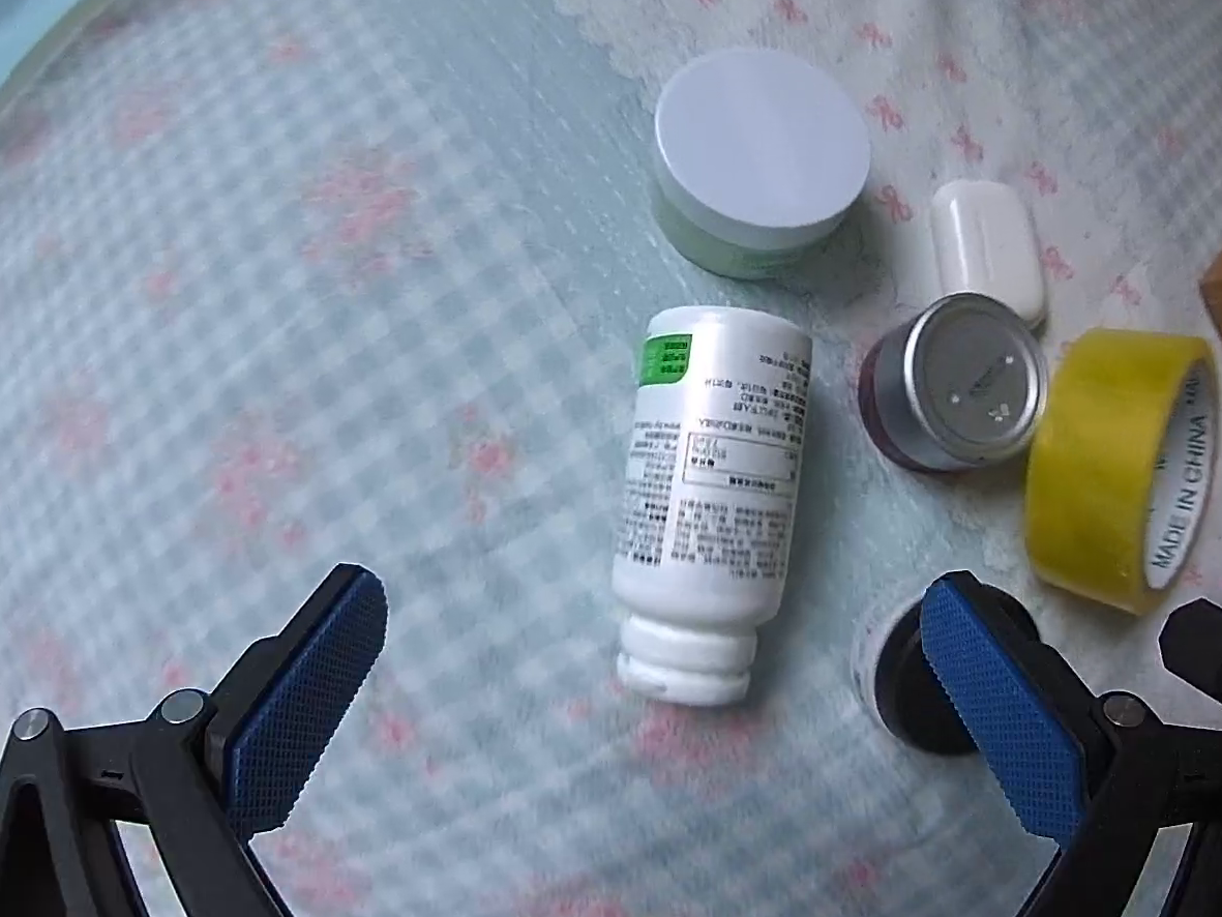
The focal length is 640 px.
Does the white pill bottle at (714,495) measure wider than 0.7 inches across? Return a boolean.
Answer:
True
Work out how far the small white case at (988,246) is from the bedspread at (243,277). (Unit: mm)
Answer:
I'd say 276 millimeters.
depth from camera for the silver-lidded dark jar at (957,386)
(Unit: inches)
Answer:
7 inches, roughly.
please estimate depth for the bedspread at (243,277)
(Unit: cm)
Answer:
Somewhere near 20 centimeters.
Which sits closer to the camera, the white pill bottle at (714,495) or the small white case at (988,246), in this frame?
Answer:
The white pill bottle, it seems.
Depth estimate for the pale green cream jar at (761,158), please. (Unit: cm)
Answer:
Roughly 18 centimeters from the viewpoint.
